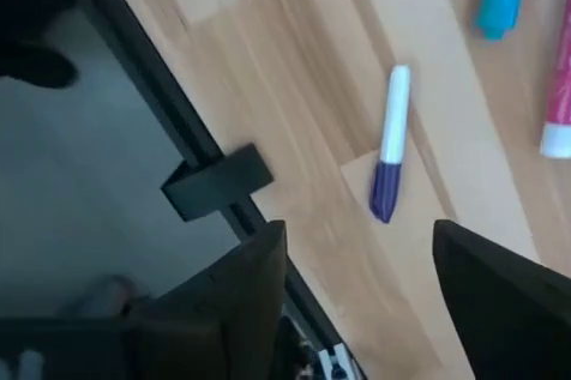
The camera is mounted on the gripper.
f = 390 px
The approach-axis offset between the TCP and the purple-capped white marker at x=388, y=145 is 0.104 m.
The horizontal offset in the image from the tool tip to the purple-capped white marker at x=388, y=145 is 0.024 m right.
